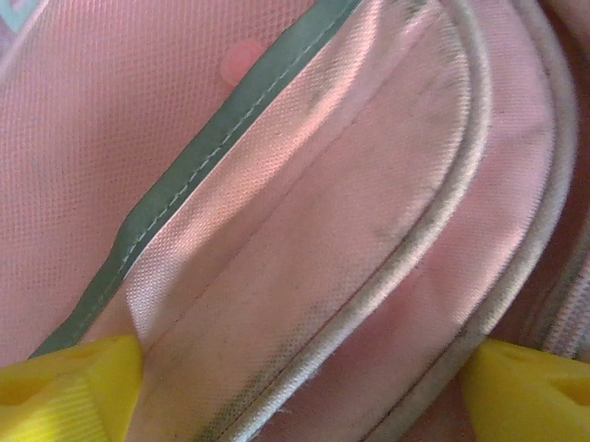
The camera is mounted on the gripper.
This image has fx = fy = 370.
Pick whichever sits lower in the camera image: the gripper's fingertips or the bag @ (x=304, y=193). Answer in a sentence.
In the camera image, the gripper's fingertips appear lower than the bag @ (x=304, y=193).
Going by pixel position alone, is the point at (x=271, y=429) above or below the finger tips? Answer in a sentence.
The point at (x=271, y=429) appears below the finger tips in the image.
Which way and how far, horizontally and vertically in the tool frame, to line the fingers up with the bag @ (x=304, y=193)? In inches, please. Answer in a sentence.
Move 0.1 inches to the right and 1.4 inches up.
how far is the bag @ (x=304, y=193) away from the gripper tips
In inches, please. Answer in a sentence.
It's 1.7 inches.
